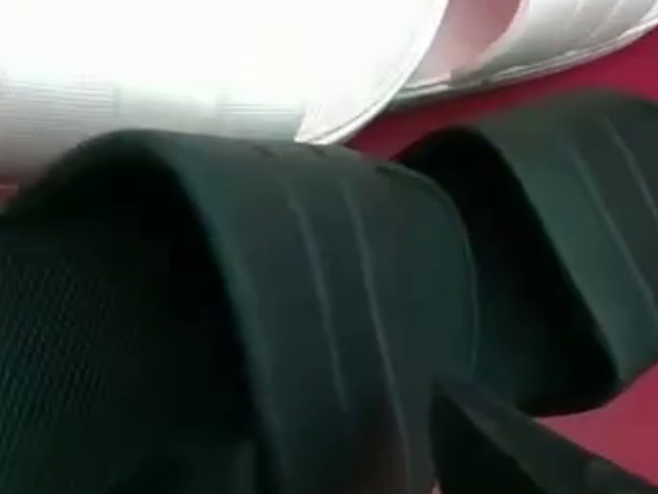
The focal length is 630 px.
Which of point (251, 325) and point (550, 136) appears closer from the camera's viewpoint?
point (251, 325)

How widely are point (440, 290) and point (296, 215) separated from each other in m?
0.05

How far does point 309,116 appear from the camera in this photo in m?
0.16

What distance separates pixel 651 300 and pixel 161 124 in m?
0.14

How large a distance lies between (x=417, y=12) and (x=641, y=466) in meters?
0.17

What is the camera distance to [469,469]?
85 millimetres

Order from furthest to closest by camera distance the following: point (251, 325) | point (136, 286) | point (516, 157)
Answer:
point (516, 157), point (136, 286), point (251, 325)

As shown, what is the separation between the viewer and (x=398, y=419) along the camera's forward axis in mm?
115

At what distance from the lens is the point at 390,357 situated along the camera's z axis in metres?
0.12

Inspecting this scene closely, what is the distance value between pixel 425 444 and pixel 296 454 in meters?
0.04

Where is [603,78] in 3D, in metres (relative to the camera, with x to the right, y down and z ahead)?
(0.106, -0.065, 0.252)

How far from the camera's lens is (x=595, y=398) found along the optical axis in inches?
6.80

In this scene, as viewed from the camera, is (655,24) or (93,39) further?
(655,24)

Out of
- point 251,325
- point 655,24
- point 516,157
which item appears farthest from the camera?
point 655,24

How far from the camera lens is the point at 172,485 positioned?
6.5 cm

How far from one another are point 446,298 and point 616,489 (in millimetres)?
76

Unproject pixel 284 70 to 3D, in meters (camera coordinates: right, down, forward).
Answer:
(-0.011, -0.041, 0.148)

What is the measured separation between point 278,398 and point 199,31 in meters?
0.09

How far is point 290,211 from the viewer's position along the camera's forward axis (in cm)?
10.3

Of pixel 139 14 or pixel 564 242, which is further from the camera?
pixel 564 242

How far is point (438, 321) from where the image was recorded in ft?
0.44

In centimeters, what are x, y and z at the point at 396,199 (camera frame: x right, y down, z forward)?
(1.4, -0.9, 13.0)

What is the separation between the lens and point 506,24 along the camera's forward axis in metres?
0.18
